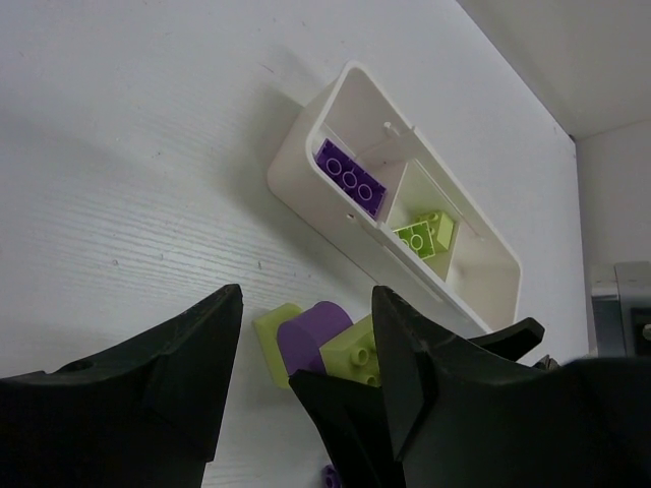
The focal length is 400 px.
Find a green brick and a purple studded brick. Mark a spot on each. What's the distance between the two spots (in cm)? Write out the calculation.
Green brick: pixel (349, 355), depth ≈ 20.8 cm
Purple studded brick: pixel (344, 172), depth ≈ 31.0 cm
Difference in the image plane ≈ 11.6 cm
Depth difference = 31.0 - 20.8 = 10.2 cm
Total distance = sqrt(difference in the image plane^2 + depth difference^2) = sqrt(11.6^2 + 10.2^2) = 15.4 cm
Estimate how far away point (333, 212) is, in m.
0.265
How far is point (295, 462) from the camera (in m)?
0.266
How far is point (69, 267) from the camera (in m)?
0.195
